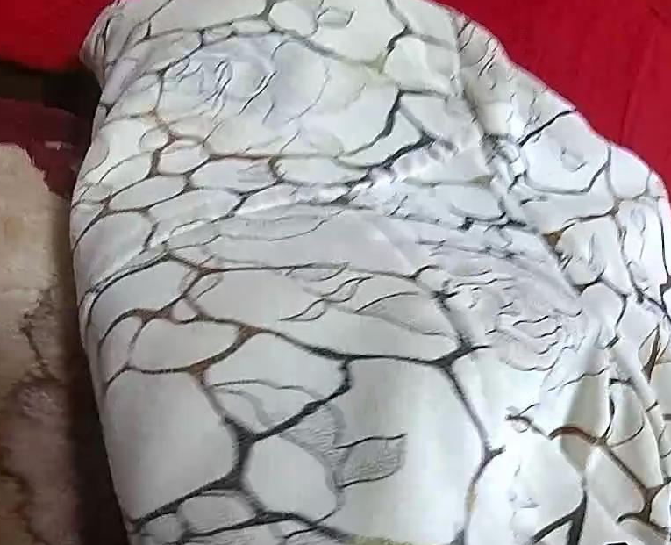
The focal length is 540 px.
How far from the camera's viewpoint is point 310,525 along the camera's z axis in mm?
91

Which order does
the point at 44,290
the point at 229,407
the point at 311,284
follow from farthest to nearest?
the point at 44,290 → the point at 311,284 → the point at 229,407

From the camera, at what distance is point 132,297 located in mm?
123

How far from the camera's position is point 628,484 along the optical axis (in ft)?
0.378

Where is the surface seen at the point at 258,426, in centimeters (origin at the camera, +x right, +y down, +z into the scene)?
(-1.5, 2.9, 10.1)

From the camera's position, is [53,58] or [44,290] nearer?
[44,290]

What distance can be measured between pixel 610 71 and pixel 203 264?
0.513 m

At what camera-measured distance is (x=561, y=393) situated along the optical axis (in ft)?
0.424

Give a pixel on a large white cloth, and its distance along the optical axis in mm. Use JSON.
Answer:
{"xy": [346, 340], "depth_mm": 115}

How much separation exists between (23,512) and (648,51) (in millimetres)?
652

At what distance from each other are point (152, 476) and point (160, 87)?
0.139 meters

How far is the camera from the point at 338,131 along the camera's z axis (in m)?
0.183

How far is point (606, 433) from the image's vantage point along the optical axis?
12.5 cm

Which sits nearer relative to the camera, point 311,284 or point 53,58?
point 311,284

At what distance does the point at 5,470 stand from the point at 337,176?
129mm

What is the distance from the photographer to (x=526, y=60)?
42.9 cm

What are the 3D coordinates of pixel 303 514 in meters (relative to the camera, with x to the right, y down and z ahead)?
(-0.006, 0.044, 0.092)

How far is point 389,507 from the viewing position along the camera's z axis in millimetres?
94
